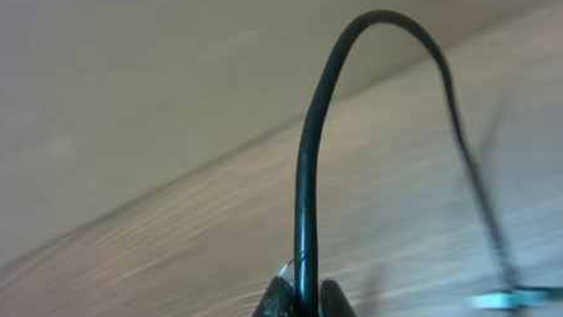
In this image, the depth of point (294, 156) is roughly 14 inches.
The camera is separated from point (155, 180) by 16 inches.
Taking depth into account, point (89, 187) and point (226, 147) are 6 inches apart.
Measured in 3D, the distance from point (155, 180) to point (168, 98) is 5 inches.
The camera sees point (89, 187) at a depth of 16 inches.
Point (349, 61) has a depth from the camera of 12 inches.
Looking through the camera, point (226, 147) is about 15 inches away.
